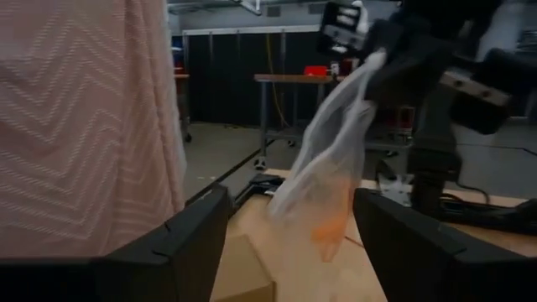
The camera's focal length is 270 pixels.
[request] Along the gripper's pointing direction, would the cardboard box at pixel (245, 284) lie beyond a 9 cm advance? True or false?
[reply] true
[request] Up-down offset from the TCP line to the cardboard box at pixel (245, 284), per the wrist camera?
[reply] 17.1 cm down
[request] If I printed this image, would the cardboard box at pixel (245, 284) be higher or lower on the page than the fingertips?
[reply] lower
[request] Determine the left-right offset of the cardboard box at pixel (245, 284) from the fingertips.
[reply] 3.7 cm to the left
